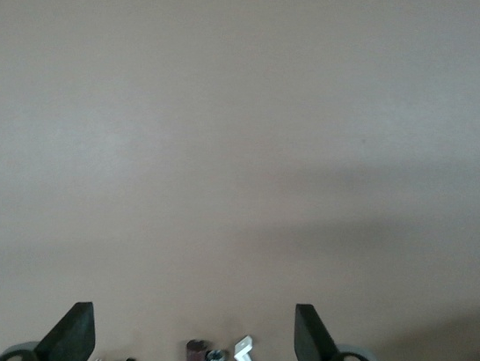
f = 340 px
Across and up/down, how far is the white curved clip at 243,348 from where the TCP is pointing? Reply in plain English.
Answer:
Lining up the fingers on the white curved clip at 243,348 means moving them 4.7 cm to the right and 16.8 cm down.
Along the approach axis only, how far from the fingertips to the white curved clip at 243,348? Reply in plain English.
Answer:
The forward distance from the fingertips along the gripper's axis to the white curved clip at 243,348 is 27.6 cm.
